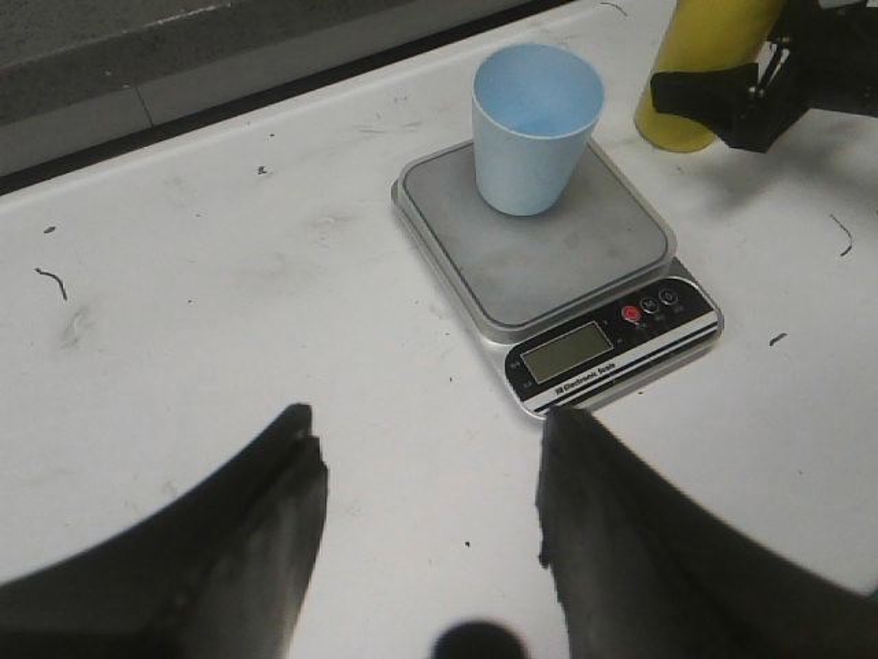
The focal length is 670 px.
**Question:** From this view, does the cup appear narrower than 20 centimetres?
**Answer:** yes

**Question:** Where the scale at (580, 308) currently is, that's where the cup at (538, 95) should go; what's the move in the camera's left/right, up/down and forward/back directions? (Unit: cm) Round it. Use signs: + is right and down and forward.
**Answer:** (+3, +13, +0)

